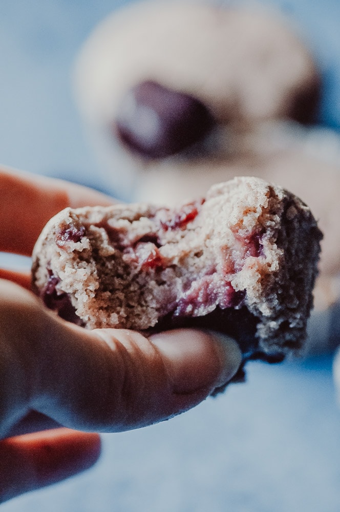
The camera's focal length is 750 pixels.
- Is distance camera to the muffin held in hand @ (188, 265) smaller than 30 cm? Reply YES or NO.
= YES
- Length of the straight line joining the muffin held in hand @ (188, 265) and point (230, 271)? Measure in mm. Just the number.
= 10
